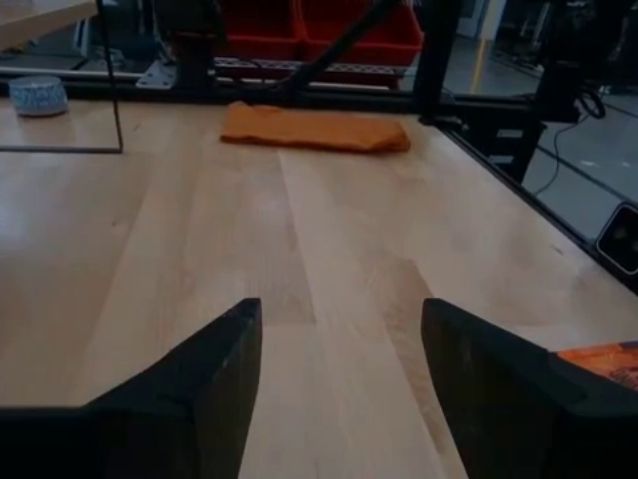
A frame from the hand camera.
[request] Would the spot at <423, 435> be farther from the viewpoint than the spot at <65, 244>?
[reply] no
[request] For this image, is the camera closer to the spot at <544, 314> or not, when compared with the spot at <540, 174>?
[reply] yes
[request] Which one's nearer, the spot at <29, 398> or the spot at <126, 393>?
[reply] the spot at <126, 393>
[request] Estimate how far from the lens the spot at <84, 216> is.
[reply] 33.9 cm
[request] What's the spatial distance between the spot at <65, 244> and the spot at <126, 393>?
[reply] 29.2 cm
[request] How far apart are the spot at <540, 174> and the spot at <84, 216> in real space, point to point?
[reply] 270.2 cm
